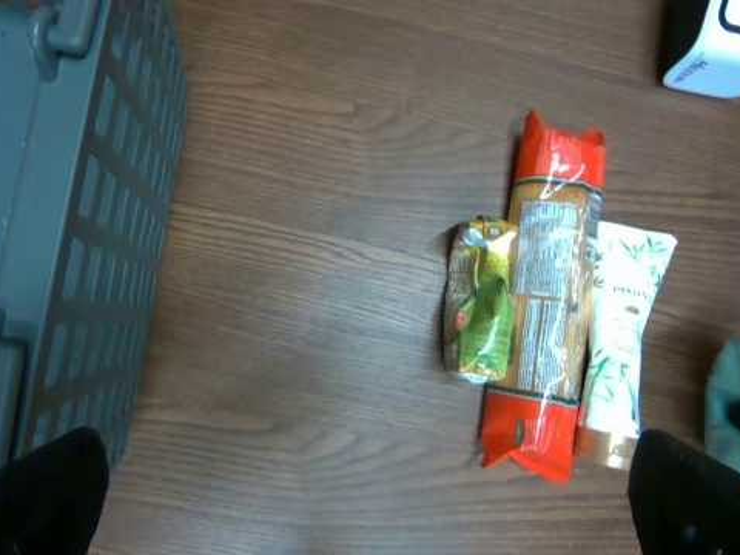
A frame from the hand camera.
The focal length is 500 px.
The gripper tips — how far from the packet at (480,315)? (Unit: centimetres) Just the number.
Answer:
31.0
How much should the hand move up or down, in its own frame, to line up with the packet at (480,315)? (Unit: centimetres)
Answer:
down: 12.5
